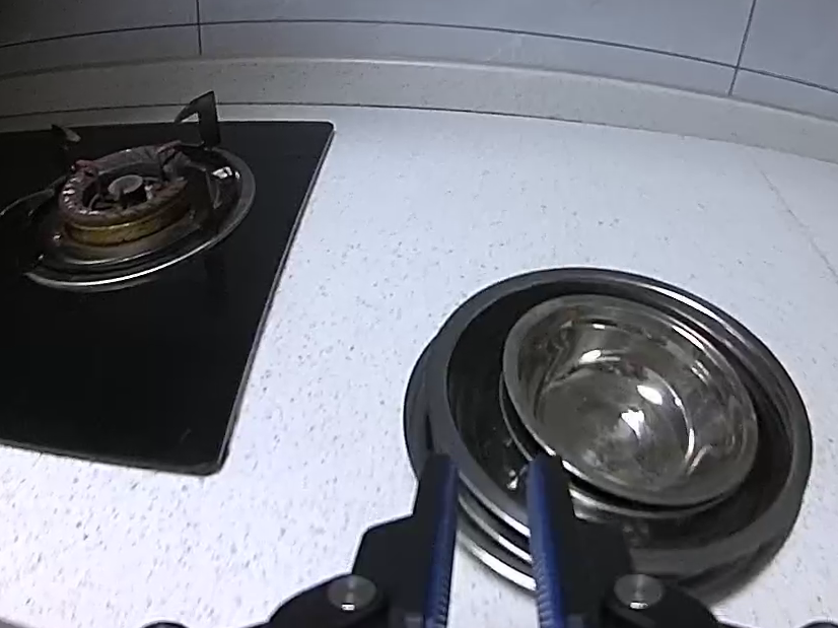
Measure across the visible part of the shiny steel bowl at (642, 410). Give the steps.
Actual span ≈ 12.9 cm
Edge pixels: (512, 327), (748, 472)
Span in the image = sqrt((748 - 512)^2 + (472 - 327)^2) = 277 px
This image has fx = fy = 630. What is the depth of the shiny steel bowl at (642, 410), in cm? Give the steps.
Distance = focal length * actual span / span in the image = 630 * 12.9 / 277 = 29.3 cm
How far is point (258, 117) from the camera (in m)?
0.59
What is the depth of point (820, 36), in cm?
59.3
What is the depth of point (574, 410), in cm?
31.0
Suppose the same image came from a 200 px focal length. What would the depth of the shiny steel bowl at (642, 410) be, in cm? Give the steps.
Distance = focal length * actual span / span in the image = 200 * 12.9 / 277 = 9.3 cm
